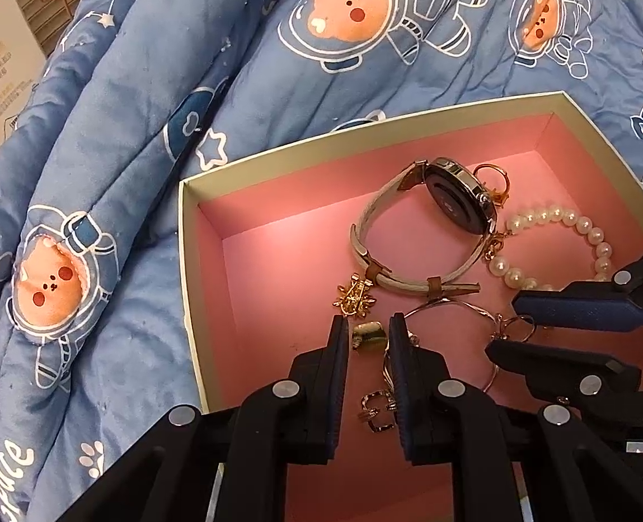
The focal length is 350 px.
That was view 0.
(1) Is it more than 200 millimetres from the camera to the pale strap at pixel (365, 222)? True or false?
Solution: False.
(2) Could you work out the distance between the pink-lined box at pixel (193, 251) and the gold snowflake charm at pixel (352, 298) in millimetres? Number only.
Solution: 69
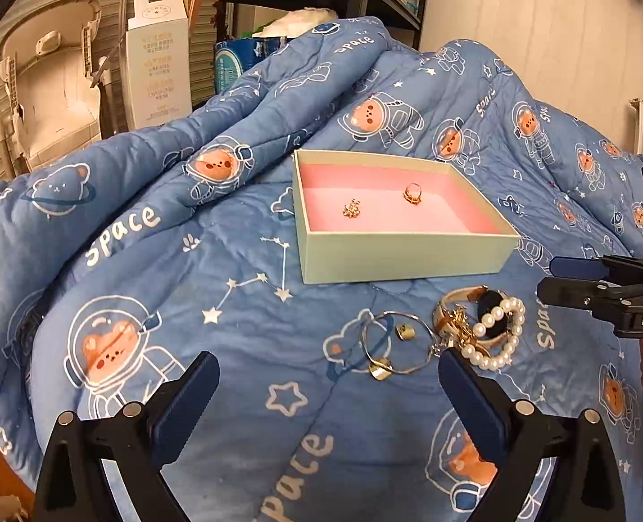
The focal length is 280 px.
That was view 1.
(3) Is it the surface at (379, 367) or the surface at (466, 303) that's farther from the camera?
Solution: surface at (466, 303)
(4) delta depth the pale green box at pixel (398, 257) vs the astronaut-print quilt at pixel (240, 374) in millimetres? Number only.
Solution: 59
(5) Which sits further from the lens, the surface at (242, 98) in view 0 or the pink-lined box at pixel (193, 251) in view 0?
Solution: surface at (242, 98) in view 0
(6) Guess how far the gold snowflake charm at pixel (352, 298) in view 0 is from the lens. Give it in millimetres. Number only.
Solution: 146
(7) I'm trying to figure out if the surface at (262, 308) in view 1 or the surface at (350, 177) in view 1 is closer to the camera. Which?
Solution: surface at (262, 308) in view 1
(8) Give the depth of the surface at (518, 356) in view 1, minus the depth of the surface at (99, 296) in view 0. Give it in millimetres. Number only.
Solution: 27
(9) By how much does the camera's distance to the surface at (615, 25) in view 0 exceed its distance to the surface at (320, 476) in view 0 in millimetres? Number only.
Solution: 36
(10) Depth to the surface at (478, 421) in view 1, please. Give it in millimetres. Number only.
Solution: 66
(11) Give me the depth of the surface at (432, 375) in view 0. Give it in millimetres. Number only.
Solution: 85
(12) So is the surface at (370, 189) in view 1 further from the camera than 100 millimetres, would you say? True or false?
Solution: True.
